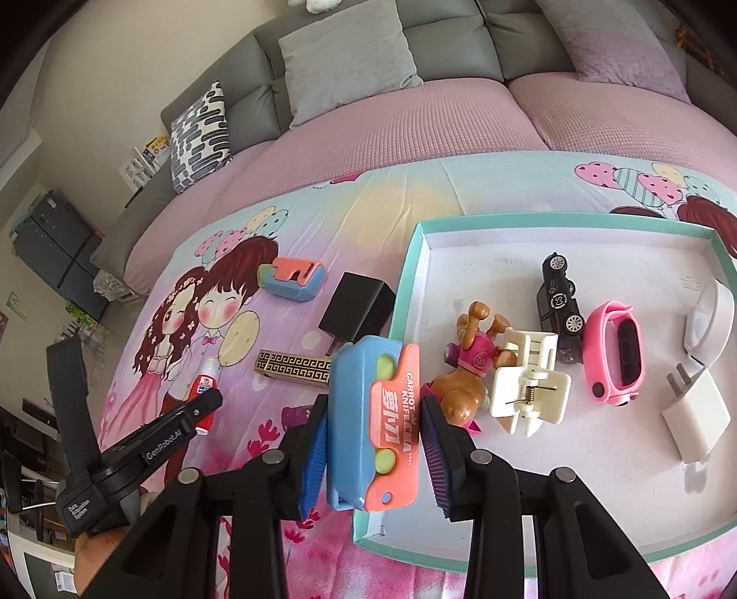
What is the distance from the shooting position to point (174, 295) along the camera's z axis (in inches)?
16.15

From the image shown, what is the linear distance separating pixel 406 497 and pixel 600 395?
10.9 centimetres

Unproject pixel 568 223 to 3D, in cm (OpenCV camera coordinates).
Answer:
(15.4, -6.3, 18.0)

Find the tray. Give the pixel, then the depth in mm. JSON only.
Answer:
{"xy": [406, 286], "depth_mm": 204}

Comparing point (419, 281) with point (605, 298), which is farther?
point (419, 281)

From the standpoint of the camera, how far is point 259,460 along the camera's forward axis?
72 millimetres

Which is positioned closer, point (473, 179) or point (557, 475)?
point (557, 475)

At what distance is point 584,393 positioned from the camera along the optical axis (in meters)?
0.131

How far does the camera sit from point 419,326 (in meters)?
0.207

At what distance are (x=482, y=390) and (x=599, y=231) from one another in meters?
0.166

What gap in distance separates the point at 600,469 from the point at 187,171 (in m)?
1.369

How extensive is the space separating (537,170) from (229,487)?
35.8 centimetres

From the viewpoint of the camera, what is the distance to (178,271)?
456mm

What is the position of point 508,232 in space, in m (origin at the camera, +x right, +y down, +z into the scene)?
(0.111, -0.055, 0.208)

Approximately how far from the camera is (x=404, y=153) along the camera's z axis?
1.328 ft

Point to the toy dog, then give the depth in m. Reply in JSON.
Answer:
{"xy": [472, 375], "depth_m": 0.139}

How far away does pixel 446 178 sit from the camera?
0.986ft

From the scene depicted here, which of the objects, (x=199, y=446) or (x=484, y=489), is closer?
(x=484, y=489)

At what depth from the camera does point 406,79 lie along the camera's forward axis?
60.0cm
